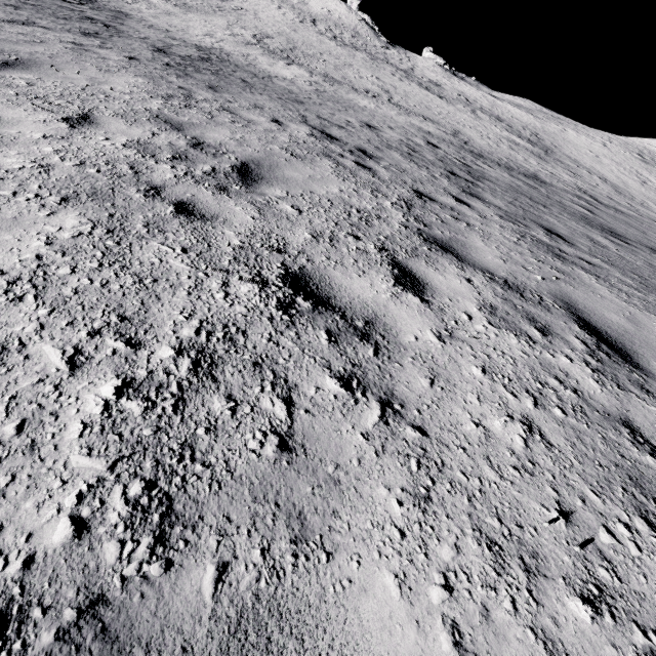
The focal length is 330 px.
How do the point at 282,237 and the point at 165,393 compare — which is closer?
the point at 165,393

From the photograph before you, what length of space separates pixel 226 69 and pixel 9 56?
8761mm

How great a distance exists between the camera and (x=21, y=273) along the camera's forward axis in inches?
70.4

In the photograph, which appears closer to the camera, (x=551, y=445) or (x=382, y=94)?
(x=551, y=445)

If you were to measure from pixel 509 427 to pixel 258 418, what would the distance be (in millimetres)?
1423

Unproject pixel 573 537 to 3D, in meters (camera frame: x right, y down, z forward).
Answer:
(1.10, 0.94, 1.47)

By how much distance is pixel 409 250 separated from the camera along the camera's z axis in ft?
11.3

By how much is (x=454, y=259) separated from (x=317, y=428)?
2784mm

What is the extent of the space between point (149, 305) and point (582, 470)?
256 centimetres

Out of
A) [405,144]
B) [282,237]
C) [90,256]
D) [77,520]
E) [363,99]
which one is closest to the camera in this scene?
[77,520]

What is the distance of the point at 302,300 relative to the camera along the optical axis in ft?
7.51

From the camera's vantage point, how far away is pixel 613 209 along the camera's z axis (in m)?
14.7

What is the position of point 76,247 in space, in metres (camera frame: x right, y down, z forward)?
(-1.59, -0.51, 2.07)

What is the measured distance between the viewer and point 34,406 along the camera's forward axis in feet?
4.24

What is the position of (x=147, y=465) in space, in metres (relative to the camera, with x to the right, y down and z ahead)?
(-0.68, 0.52, 1.24)

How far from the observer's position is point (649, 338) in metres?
3.37

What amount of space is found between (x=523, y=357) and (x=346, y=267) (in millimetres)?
1549

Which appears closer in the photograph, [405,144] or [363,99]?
[405,144]

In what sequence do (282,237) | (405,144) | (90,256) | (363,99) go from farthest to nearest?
(363,99)
(405,144)
(282,237)
(90,256)

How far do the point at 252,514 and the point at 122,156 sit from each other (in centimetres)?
367

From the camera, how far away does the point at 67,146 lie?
10.3 feet

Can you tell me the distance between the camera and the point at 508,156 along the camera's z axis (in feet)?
61.2

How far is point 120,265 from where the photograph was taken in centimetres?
205
